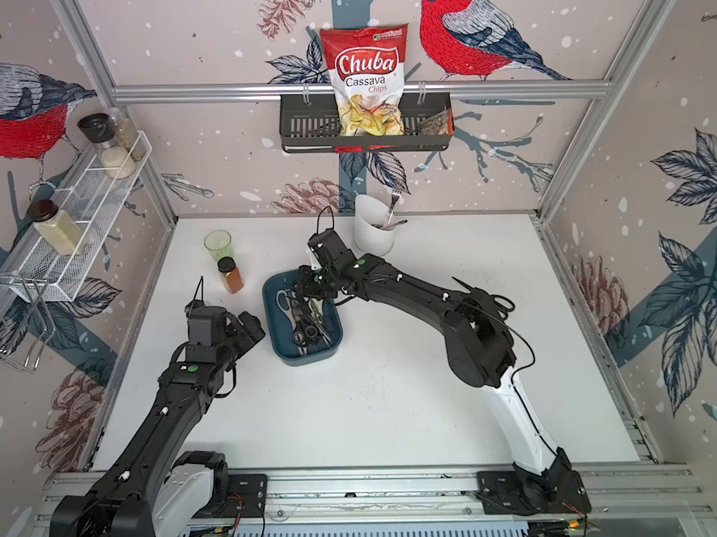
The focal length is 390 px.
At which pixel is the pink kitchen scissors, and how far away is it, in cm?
(285, 298), 101.7 cm
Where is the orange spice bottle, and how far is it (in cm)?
(231, 275), 100.2 cm
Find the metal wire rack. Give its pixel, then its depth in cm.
(1, 321), 67.4 cm
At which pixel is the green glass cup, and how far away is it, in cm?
(220, 243), 111.6 cm
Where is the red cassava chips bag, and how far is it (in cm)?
(366, 78), 83.3 cm
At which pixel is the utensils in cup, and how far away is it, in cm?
(388, 224), 108.9 cm
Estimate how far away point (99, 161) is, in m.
0.848
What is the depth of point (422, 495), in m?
0.760
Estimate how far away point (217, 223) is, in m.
1.231
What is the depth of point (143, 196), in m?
1.138
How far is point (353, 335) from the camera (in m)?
0.974
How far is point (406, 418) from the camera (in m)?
0.851
